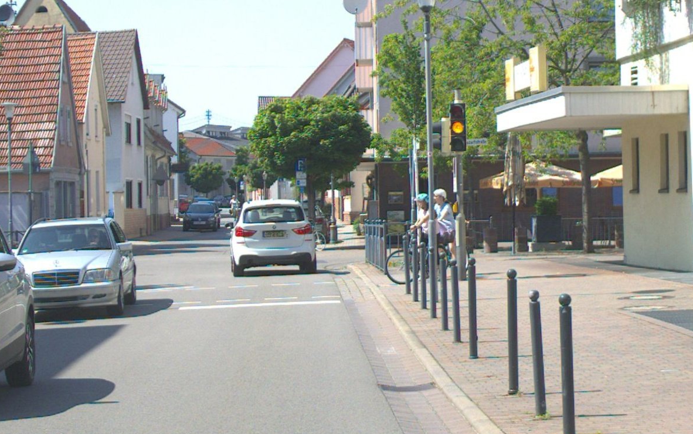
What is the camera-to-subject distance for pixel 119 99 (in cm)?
7739

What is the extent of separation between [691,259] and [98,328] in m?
11.7

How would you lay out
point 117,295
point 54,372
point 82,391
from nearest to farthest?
point 82,391 → point 54,372 → point 117,295

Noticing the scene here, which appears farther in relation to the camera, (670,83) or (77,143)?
(77,143)

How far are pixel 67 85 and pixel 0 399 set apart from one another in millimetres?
52597

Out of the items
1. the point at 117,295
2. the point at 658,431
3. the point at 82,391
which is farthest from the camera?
the point at 117,295

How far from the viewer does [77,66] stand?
67521mm

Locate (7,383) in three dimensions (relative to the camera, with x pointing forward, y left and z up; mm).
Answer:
(15297, 2589, -1263)

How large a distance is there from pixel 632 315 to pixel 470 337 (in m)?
3.40

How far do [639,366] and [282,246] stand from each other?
77.7ft

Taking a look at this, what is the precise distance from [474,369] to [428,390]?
1330mm

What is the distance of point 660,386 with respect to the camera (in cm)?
1694

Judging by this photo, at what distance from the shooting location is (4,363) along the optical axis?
15.4 metres

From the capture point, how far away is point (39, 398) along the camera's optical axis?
16.8 meters

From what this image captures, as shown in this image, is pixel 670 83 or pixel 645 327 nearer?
pixel 645 327

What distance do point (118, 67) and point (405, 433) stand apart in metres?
63.3

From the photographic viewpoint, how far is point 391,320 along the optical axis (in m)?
27.0

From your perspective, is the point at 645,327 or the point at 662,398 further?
the point at 645,327

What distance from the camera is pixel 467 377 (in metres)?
18.5

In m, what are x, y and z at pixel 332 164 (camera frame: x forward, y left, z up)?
(64.93, 0.46, 1.69)

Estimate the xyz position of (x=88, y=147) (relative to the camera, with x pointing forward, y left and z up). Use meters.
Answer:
(69.23, 8.91, 2.37)

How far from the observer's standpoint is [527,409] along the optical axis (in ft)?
50.6

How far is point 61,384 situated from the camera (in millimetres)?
18053
